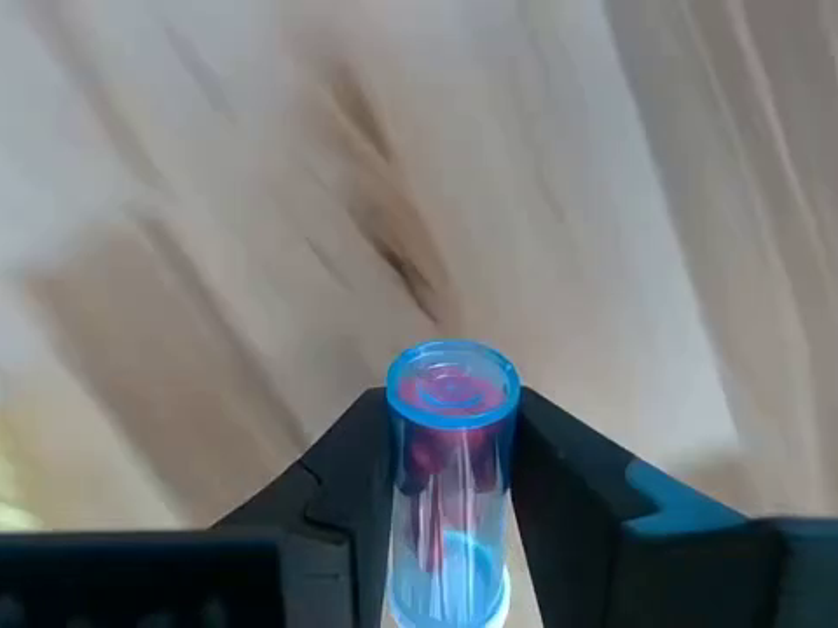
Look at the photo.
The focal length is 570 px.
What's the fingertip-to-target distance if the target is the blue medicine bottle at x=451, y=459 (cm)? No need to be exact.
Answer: about 2 centimeters
